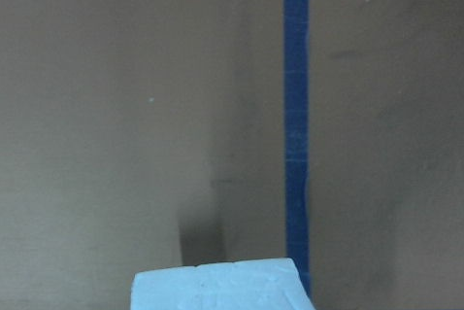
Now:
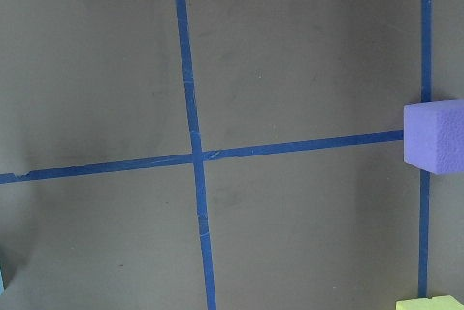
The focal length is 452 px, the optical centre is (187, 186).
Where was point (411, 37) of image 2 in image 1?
out of view
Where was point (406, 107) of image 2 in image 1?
out of view
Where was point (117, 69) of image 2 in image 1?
[134, 120]
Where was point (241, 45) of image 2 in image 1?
[433, 85]
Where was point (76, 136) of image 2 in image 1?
[32, 258]
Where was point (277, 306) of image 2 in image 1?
out of view
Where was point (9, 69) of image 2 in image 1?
out of view
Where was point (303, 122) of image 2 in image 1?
out of view
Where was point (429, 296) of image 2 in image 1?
out of view
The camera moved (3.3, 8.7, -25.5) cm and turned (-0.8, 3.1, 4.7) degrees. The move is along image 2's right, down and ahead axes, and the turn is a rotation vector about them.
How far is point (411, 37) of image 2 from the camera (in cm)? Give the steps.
In image 1: out of view, so can't triangulate
Depth: about 44.4 cm
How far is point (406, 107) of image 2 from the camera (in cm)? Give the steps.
In image 1: out of view, so can't triangulate
Depth: about 45.6 cm
